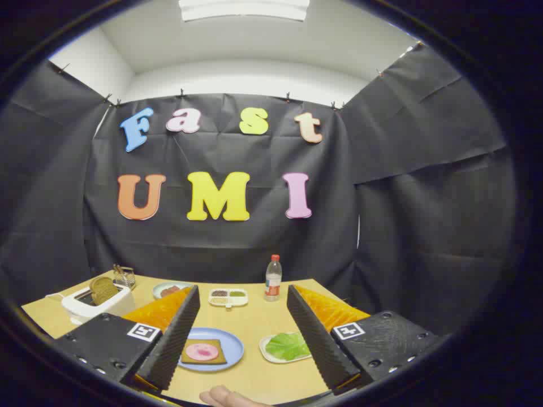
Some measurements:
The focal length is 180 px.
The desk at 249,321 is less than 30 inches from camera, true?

Yes

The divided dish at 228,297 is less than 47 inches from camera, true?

Yes

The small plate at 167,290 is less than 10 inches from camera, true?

No

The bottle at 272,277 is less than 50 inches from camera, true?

Yes

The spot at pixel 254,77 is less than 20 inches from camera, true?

No

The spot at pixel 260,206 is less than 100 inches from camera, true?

Yes

